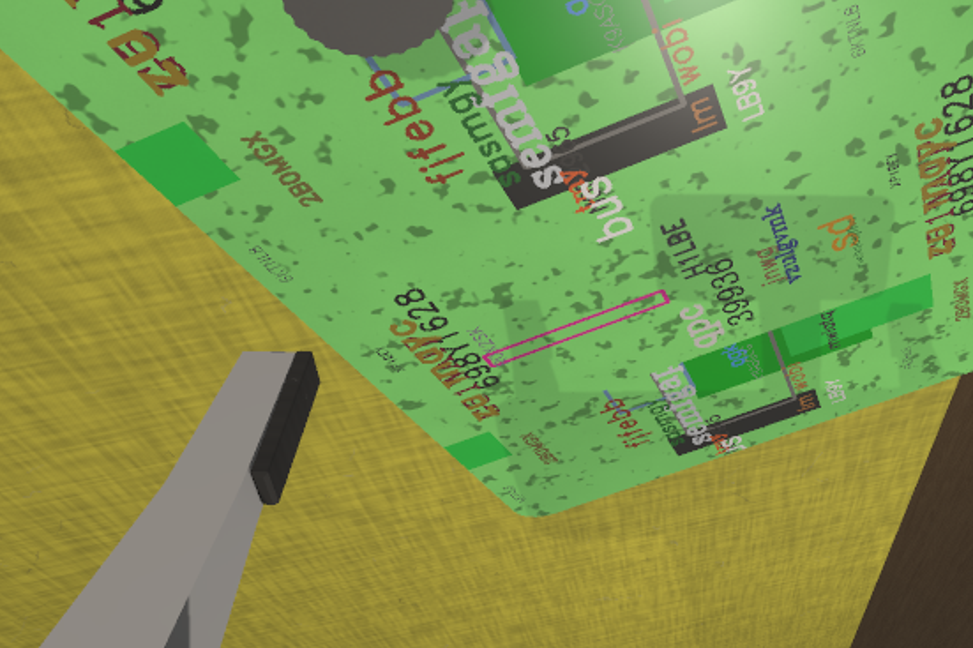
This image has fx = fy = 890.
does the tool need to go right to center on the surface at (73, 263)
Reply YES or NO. NO
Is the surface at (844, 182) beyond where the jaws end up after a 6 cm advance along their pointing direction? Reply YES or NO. YES
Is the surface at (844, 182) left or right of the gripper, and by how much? 6.3 cm to the right
